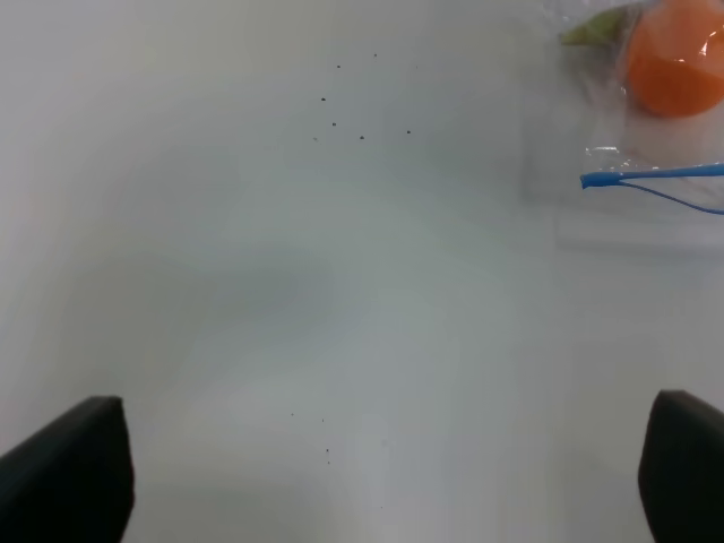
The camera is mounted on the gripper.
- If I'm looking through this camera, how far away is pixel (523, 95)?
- Approximately 18.7 inches
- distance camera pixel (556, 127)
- Approximately 17.9 inches
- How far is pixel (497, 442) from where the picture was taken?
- Approximately 12.7 inches
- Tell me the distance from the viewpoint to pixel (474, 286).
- Approximately 14.8 inches
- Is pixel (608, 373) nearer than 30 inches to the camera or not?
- Yes
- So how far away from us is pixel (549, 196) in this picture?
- Approximately 16.5 inches
